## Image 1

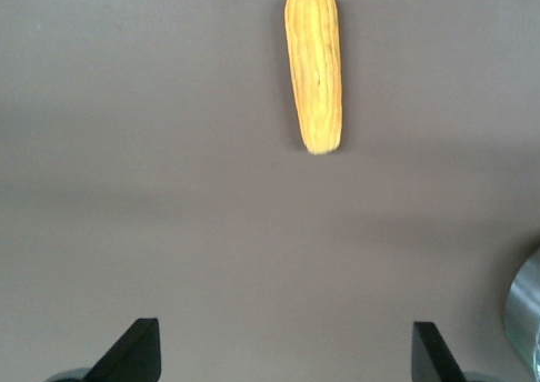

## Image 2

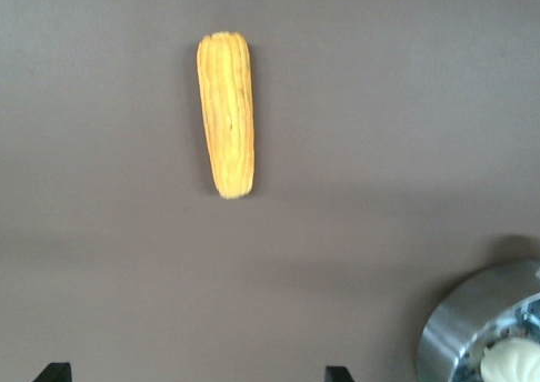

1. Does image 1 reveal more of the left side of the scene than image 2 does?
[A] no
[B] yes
[B]
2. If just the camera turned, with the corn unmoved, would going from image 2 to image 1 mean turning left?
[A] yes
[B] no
[A]
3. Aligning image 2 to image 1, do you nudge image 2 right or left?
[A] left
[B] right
[B]
